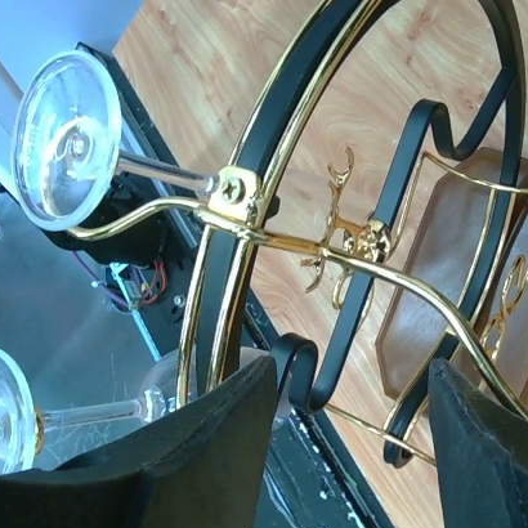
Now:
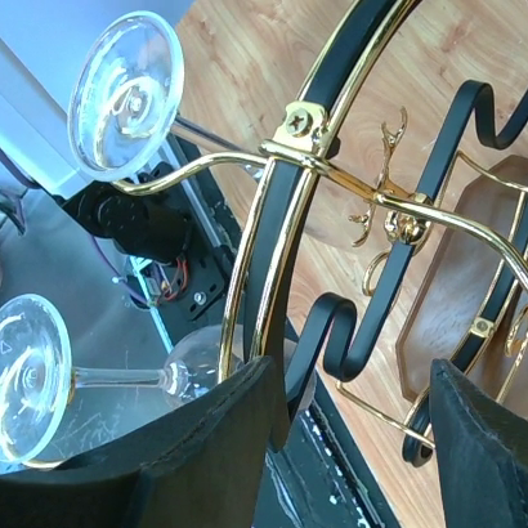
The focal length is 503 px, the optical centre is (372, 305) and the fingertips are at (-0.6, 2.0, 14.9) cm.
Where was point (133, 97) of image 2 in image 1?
[74, 140]
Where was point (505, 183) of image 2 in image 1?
[474, 180]
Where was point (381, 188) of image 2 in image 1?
[327, 239]
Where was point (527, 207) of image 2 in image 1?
[497, 206]
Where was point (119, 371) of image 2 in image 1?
[88, 408]
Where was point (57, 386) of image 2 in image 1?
[23, 435]
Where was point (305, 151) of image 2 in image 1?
[240, 221]
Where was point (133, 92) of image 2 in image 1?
[73, 134]
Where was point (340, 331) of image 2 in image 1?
[302, 369]
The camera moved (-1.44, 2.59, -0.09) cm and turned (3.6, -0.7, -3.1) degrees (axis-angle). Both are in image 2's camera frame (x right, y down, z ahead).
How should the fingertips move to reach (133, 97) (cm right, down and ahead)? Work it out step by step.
In image 1: (74, 140)
Lens distortion: small
Corrected for the turn = (74, 140) rotated by (-3.6, 0.7, 3.1) degrees = (96, 160)
Disparity in y = 160 − 97 = 63 px
Pixels from centre = 160 − 305 = -145 px
Depth = (focal length × move down − pixels from centre × move ahead) ÷ disparity = (503 × 2.59 − (-145) × (-0.09)) ÷ 63 = (1302.77 − 13.05) ÷ 63 = 1289.72 ÷ 63 = 20.5 cm
Right of the camera = (x − centre x) × depth ÷ focal length = (133 − 372) × 20.5 ÷ 503 = -9.7 cm
Down from the camera = (y − centre y) × depth ÷ focal length = (97 − 305) × 20.5 ÷ 503 = -8.5 cm
From the fingertips = (right, down, depth) − fingertips = (-9.7, -8.5, 20.5) − (-0.6, 2.0, 14.9) = (-9.1, -10.5, 5.6) cm
Would closing now pinch that exact spot? no
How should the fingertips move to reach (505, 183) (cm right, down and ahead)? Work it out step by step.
In image 1: (474, 180)
Lens distortion: small
Corrected for the turn = (474, 180) rotated by (-3.6, 0.7, 3.1) degrees = (485, 219)
Disparity in y = 219 − 183 = 36 px
Pixels from centre = 219 − 305 = -86 px
Depth = (focal length × move down − pixels from centre × move ahead) ÷ disparity = (503 × 2.59 − (-86) × (-0.09)) ÷ 36 = (1302.77 − 7.74) ÷ 36 = 1295.03 ÷ 36 = 36.0 cm
Right of the camera = (x − centre x) × depth ÷ focal length = (505 − 372) × 36.0 ÷ 503 = 9.5 cm
Down from the camera = (y − centre y) × depth ÷ focal length = (183 − 305) × 36.0 ÷ 503 = -8.7 cm
From the fingertips = (right, down, depth) − fingertips = (9.5, -8.7, 36.0) − (-0.6, 2.0, 14.9) = (10.1, -10.7, 21.1) cm
Would closing now pinch that exact spot? no
